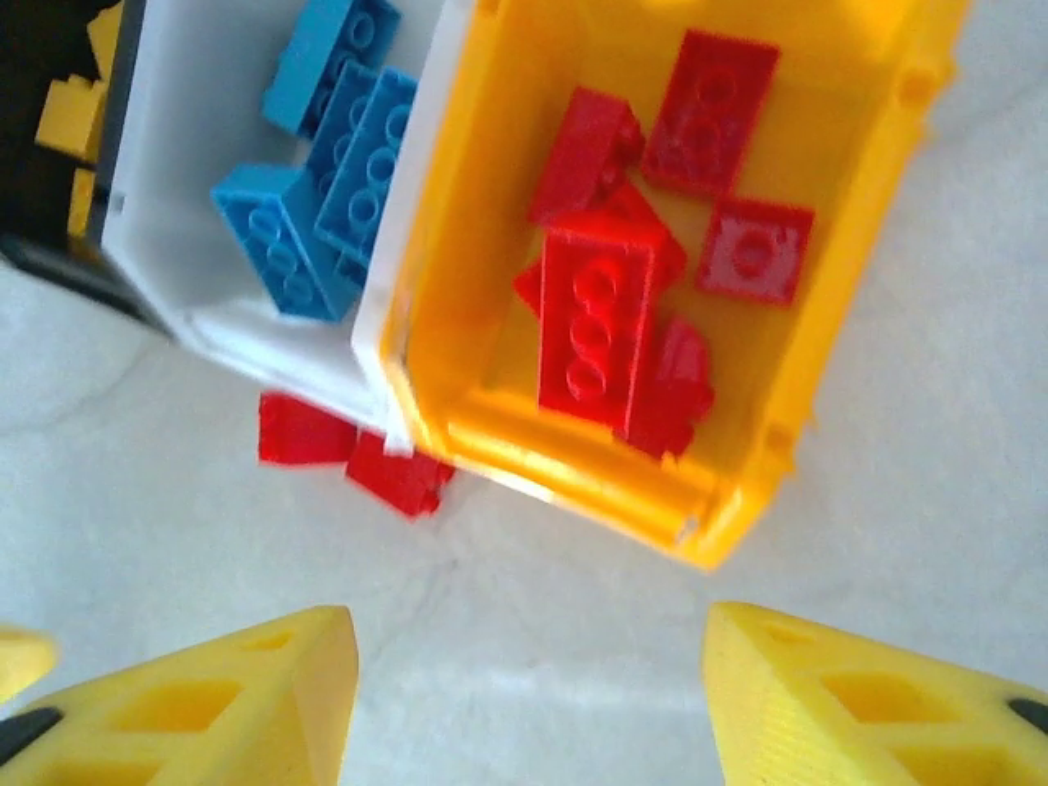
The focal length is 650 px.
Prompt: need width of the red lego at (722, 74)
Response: 3.2 centimeters

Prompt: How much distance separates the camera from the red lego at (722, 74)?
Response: 21.3 centimeters

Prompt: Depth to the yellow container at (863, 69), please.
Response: 20.4 centimeters

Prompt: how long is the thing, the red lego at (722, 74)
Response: 5.0 centimeters

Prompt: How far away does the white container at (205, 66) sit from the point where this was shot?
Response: 23.4 centimeters

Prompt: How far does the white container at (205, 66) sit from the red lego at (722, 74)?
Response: 18.5 centimeters

